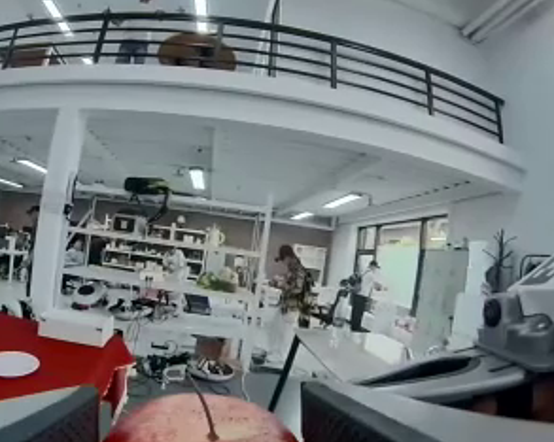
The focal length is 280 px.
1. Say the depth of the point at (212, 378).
~2.08 meters.
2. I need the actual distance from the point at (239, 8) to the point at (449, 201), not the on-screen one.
~4.99 meters.
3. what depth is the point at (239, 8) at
~4.78 meters.
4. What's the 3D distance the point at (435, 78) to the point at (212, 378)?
~4.40 meters.
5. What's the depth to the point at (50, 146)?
~3.87 meters.
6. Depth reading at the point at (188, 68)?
~2.48 meters.
